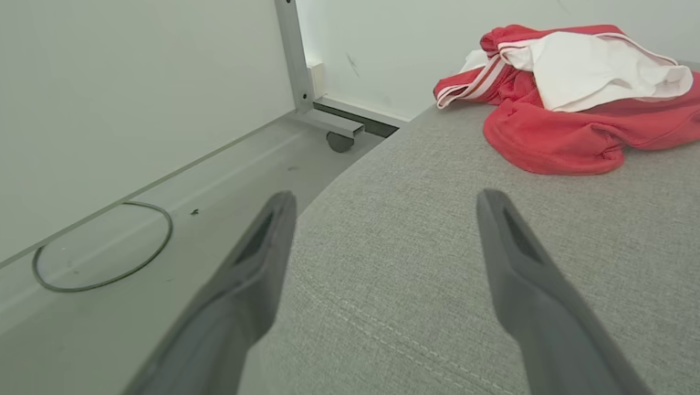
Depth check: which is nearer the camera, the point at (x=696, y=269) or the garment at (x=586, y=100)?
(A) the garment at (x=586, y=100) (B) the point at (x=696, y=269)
(B) the point at (x=696, y=269)
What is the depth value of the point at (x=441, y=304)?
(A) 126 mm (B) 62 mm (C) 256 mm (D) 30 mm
(C) 256 mm
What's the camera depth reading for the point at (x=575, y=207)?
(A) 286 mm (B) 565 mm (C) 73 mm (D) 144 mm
(A) 286 mm
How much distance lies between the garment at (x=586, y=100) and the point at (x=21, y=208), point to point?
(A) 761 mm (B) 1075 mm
(A) 761 mm
